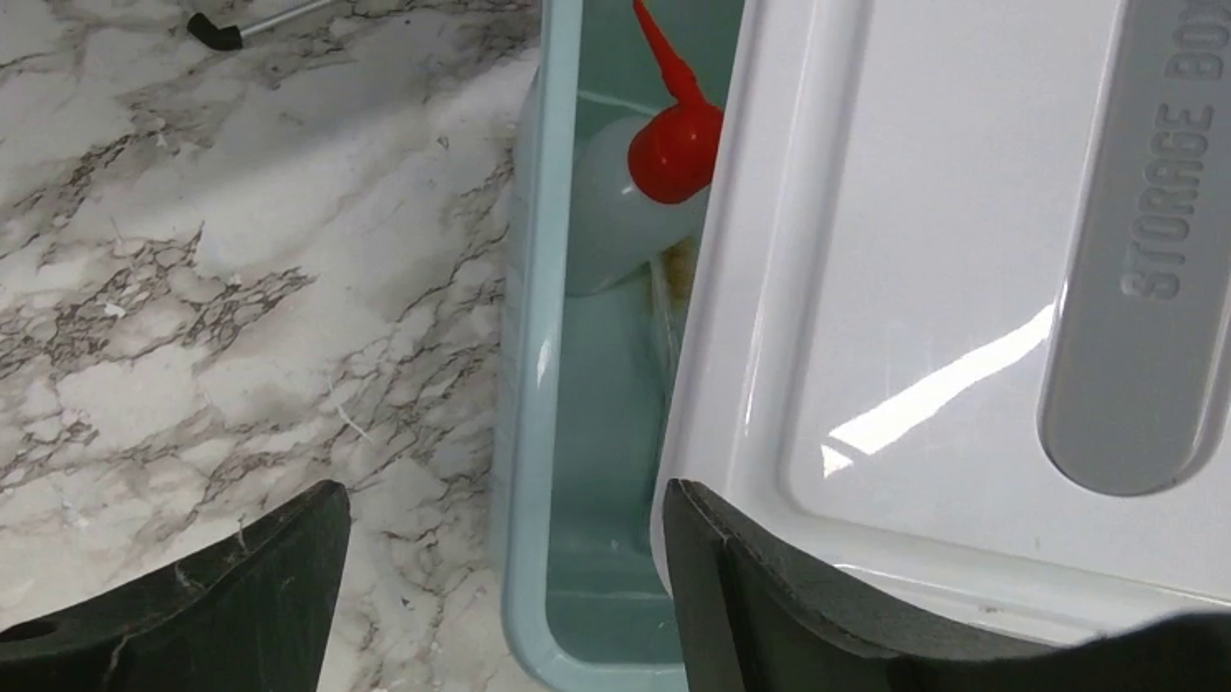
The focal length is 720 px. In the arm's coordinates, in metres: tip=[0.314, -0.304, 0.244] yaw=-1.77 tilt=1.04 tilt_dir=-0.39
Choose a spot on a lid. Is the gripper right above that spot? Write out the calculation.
Lid: pixel (953, 393)
Where the gripper would land: (385, 503)
Offset right in the image ~ 0.115 m
Offset up in the image ~ 0.026 m
Image right, in the arm's axes = (cos(yaw), sin(yaw)) = (cos(-1.77), sin(-1.77)) = (-0.198, -0.980)
Image up, in the arm's axes = (-sin(yaw), cos(yaw)) = (0.980, -0.198)
Move = offset right * image right + offset up * image up = 0.115 * (-0.198, -0.980) + 0.026 * (0.980, -0.198) = (0.003, -0.118) m
New position = tip + move = (0.314, -0.304) + (0.003, -0.118) = (0.317, -0.422) m
Distance to move = sqrt(0.003**2 + (-0.118)**2) = 0.118 m
Lined up (within 0.02 m)? 0.118 >= 0.02, so no
